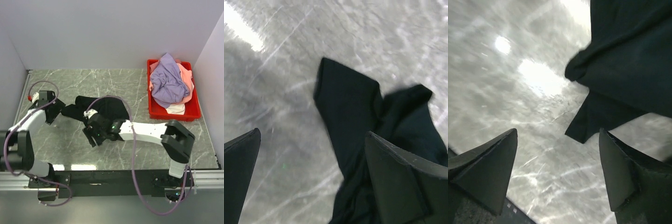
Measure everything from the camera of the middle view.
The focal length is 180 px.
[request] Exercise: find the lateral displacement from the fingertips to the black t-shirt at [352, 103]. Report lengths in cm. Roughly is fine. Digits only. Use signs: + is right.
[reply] +5
